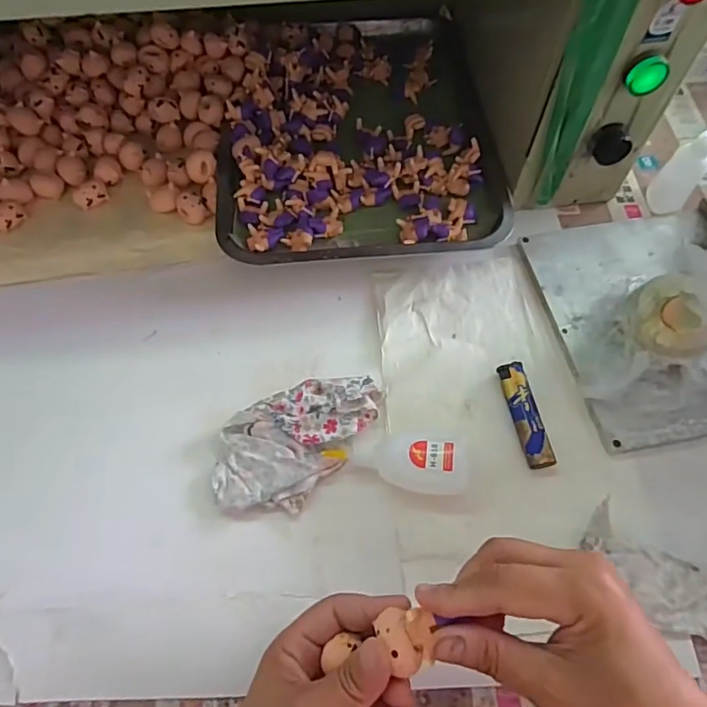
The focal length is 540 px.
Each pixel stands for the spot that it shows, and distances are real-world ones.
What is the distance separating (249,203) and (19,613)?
0.350 meters

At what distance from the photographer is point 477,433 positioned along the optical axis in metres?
0.408

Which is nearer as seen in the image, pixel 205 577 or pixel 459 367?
pixel 205 577

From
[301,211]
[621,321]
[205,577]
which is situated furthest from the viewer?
[301,211]

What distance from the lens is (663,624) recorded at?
34.6cm

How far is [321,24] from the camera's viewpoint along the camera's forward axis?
0.613m

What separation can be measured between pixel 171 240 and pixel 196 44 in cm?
21.3

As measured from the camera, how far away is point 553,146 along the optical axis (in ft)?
1.406

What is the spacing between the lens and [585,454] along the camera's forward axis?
0.401m

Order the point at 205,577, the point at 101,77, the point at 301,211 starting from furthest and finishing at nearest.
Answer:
the point at 101,77
the point at 301,211
the point at 205,577

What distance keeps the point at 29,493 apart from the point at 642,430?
44.6cm

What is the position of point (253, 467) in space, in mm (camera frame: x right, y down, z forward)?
(-72, 81, 387)

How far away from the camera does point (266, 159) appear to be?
0.478 metres

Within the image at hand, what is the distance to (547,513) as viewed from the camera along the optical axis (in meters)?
0.381

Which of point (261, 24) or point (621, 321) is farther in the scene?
point (261, 24)

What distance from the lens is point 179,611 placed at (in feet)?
1.153

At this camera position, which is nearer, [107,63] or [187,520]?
[187,520]

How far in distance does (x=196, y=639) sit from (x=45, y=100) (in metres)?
0.503

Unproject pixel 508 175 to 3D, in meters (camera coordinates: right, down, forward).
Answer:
(0.144, -0.166, 0.492)

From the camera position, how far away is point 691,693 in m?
0.244

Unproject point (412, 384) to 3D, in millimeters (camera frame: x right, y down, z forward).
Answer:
(46, 24, 428)

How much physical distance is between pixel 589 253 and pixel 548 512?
23.4 centimetres

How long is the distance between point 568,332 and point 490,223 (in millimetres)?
119
